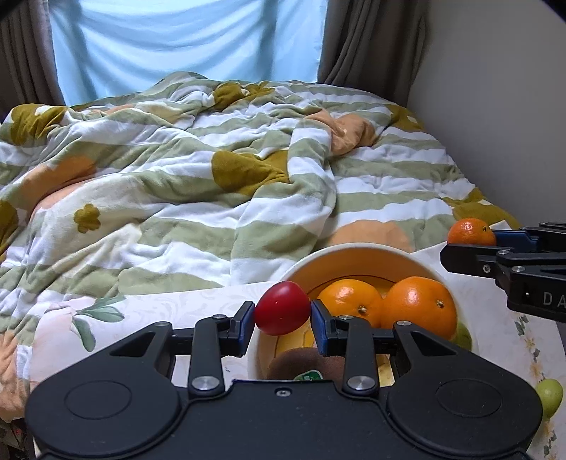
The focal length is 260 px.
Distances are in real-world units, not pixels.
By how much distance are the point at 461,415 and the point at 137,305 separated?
251mm

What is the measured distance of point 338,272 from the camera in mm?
228

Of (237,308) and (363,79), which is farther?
(363,79)

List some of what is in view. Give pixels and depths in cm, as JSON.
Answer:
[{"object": "bowl", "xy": [357, 255], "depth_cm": 22.6}]

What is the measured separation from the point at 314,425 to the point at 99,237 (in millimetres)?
556

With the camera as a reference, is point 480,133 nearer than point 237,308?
No

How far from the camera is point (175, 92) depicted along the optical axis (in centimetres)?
75.7

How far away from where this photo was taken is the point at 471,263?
124mm

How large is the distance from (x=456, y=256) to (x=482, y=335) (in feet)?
0.547

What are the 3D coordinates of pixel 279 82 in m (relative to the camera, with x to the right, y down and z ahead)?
(-0.015, -0.650, 0.903)

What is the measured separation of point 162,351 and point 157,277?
14.41 inches

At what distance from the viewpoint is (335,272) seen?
0.227 meters

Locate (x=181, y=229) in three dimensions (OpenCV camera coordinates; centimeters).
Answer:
(-19.4, -3.4, 47.8)

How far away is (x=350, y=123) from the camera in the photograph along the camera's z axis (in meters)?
0.716

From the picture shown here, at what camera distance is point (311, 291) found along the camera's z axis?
220 millimetres

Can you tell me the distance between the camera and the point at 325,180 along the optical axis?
0.533 meters

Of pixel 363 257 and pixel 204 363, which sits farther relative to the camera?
pixel 363 257

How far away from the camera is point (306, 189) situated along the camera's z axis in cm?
46.7
